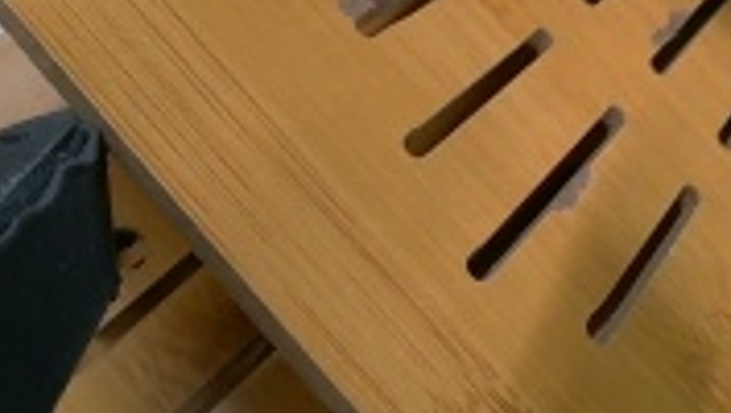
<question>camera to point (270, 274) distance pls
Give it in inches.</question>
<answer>4.1</answer>
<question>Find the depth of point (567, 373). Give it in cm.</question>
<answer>11.5</answer>
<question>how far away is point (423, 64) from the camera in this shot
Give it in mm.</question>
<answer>125</answer>
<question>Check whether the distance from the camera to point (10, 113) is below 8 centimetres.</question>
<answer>no</answer>
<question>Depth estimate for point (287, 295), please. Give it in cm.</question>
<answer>10.4</answer>
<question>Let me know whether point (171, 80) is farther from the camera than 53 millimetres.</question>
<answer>yes</answer>
